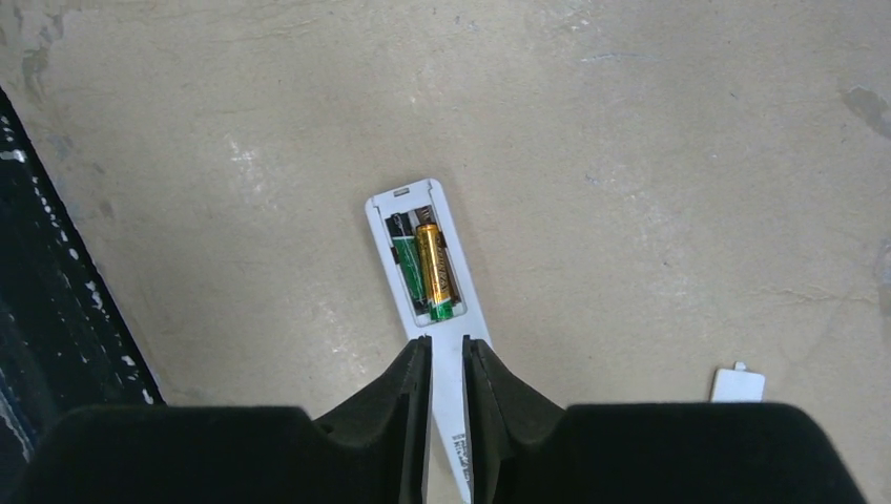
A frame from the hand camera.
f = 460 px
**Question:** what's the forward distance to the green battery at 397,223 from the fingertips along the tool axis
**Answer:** About 0.066 m.

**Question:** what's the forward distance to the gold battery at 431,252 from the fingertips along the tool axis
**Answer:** About 0.055 m.

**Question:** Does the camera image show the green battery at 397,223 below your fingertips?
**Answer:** No.

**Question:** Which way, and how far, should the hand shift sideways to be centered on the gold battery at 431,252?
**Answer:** 0.008 m to the left.

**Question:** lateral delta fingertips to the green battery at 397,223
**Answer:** 0.023 m to the left.

